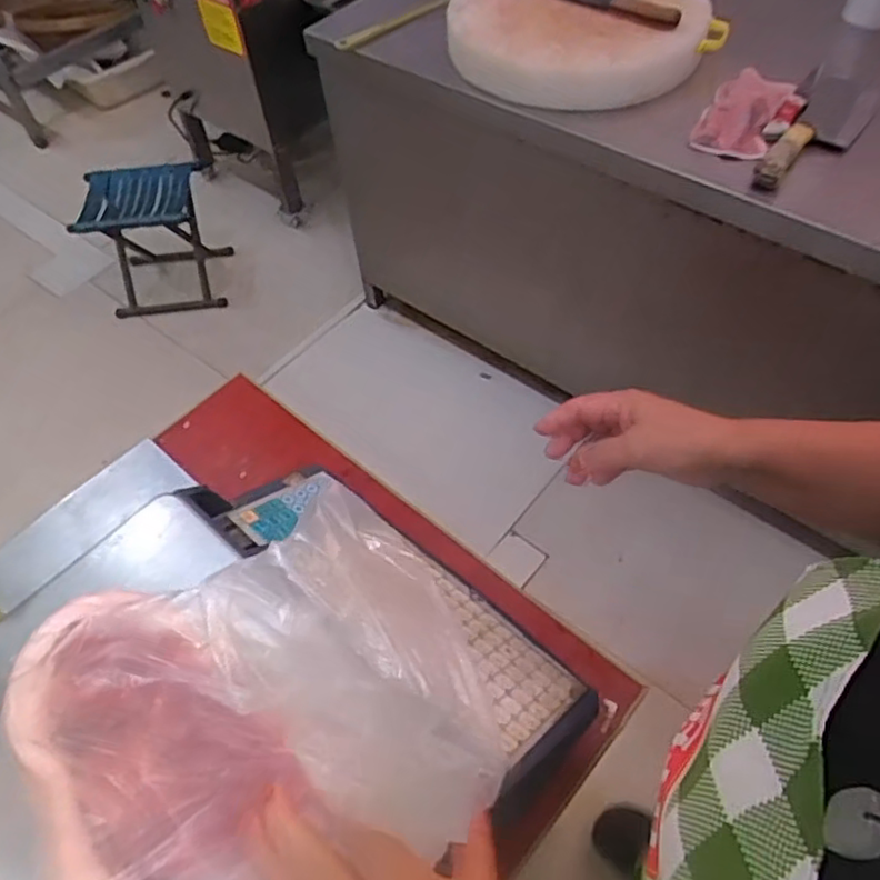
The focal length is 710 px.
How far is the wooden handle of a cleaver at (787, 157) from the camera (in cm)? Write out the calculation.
Opposite edges: (805, 123), (758, 190)
Real size ~ 12.2 cm
Size in the image = sqrt((805 - 758)**2 + (190 - 123)**2) = 82 px
Depth = focal length * real size / size in the image = 710 * 12.2 / 82 = 105.6 cm
